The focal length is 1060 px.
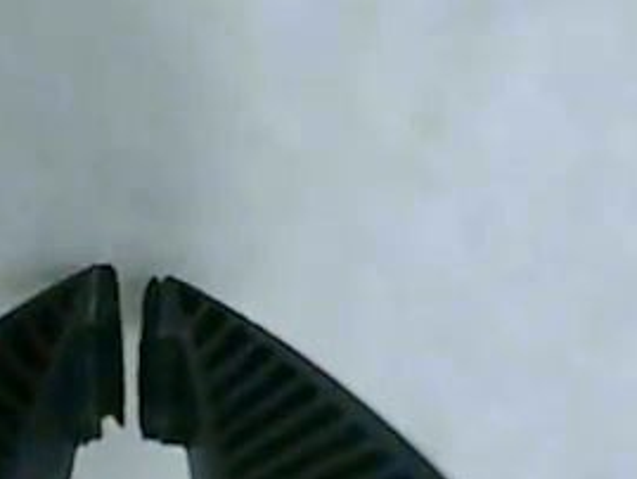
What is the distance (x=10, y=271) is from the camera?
0.132 m

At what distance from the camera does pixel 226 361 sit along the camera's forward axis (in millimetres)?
108

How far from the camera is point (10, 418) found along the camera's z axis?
0.099 m

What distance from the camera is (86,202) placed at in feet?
0.419

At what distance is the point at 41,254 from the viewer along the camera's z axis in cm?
13.1

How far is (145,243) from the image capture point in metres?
0.133

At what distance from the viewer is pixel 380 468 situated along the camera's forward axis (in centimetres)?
9.6

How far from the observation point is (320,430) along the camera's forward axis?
0.326 feet
